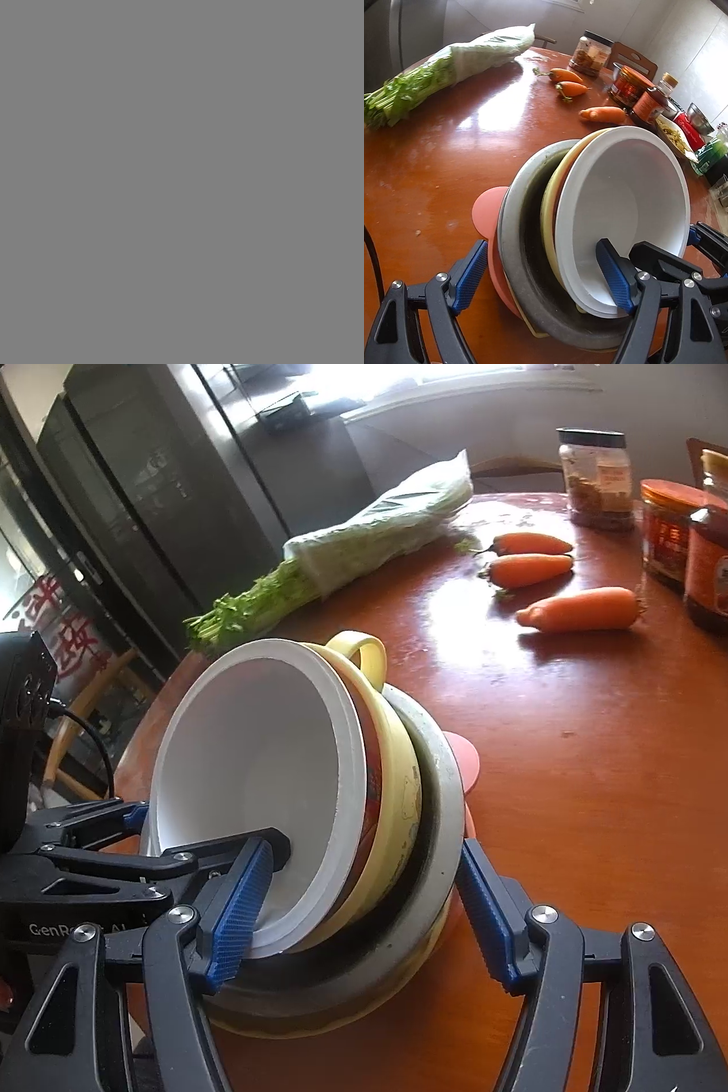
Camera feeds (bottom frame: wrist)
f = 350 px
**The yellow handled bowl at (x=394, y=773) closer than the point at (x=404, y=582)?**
yes

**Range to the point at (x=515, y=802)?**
approximately 6.7 inches

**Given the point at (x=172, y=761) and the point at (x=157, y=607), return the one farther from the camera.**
the point at (x=157, y=607)

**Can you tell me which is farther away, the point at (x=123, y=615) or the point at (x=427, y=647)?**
the point at (x=123, y=615)

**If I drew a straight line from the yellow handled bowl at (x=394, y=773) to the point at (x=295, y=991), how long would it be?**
approximately 3.1 inches

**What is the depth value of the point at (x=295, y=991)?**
approximately 3.5 inches

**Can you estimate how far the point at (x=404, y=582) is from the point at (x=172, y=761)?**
approximately 12.2 inches

